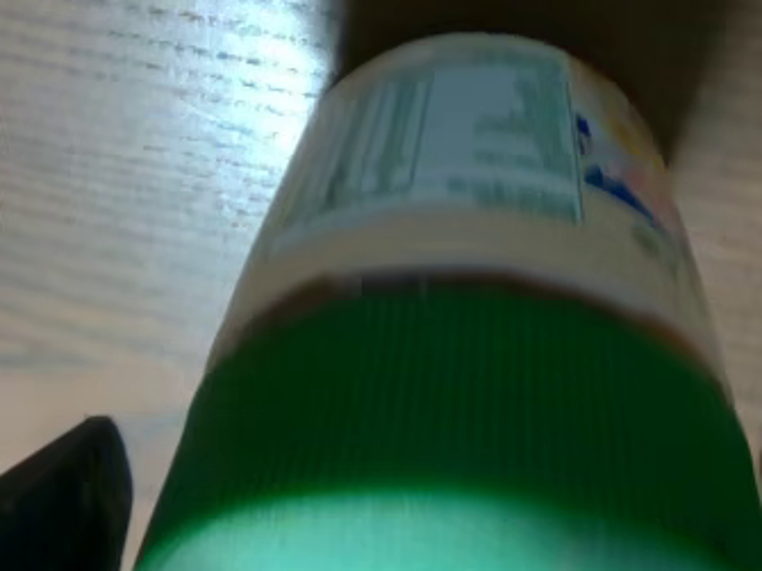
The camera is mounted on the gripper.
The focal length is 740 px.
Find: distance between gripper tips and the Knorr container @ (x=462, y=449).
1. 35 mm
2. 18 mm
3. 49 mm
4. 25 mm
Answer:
1. 35 mm
